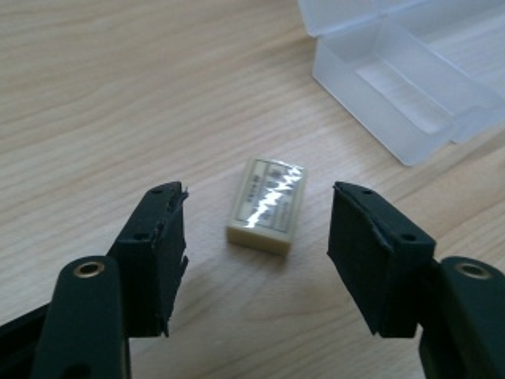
> I'm curious how long the eraser is.
3.4cm
> I'm wondering whether the eraser is less wide than 1.1cm. (Y/N)
N
